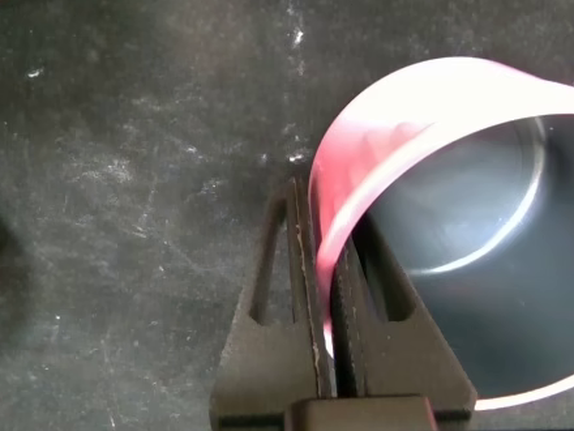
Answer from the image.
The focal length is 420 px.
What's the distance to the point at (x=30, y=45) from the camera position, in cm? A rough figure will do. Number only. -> 11
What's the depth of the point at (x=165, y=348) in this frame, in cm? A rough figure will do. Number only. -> 16
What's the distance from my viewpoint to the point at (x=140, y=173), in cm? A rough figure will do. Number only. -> 13
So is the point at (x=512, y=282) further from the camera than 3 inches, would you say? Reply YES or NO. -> YES
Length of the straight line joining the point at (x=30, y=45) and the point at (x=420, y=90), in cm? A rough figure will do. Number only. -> 10
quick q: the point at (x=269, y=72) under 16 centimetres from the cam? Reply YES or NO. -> YES
